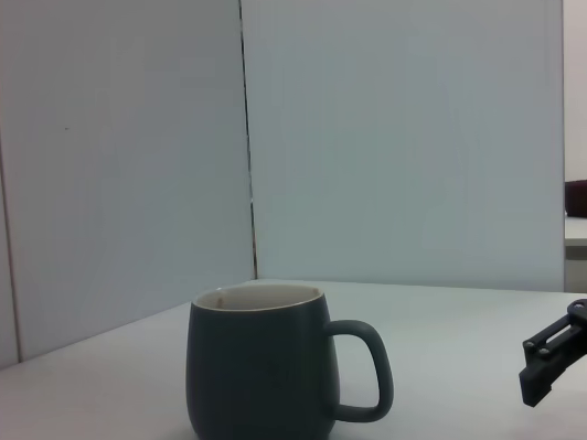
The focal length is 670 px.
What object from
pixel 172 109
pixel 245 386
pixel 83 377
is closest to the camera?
pixel 245 386

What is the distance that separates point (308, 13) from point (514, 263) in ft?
1.294

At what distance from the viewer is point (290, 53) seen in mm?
866

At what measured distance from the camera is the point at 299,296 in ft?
1.345

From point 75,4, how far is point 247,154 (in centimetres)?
32.9

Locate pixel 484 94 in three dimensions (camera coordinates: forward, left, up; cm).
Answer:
(78.0, -21.8, 14.4)

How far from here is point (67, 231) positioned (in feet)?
2.077

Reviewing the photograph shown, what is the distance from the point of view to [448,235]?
2.707 feet

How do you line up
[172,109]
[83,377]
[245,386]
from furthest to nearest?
[172,109] > [83,377] > [245,386]

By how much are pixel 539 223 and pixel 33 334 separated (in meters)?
0.554

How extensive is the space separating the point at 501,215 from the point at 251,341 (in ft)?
1.678

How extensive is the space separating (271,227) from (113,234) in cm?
28.1

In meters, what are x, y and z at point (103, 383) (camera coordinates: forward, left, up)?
(0.530, 0.151, -0.130)

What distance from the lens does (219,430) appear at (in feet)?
1.233

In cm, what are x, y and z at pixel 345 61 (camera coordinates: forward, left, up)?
(83.9, -6.5, 19.7)

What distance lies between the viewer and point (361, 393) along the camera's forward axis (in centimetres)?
47.7

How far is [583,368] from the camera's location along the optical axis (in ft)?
1.661

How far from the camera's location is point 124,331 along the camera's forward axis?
2.258ft

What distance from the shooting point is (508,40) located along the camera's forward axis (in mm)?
761

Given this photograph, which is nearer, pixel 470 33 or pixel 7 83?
pixel 7 83

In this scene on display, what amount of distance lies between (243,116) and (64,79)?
307 mm

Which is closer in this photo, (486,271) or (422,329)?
(422,329)
